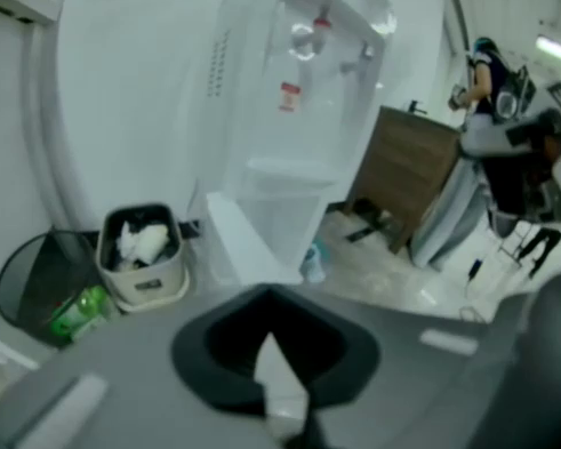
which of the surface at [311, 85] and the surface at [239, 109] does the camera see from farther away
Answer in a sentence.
Of the surface at [311, 85] and the surface at [239, 109], the more remote from the camera is the surface at [311, 85].
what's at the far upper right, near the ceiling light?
It's a person in a dark top, seen from the side or back.
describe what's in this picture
A wide-angle, slightly blurry view of a white-walled room with waste bins on the left, a tall translucent white fixture in the middle, a brown wood-look cabinet, and a person standing at the upper right.
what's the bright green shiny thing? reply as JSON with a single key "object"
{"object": "plastic bottle"}
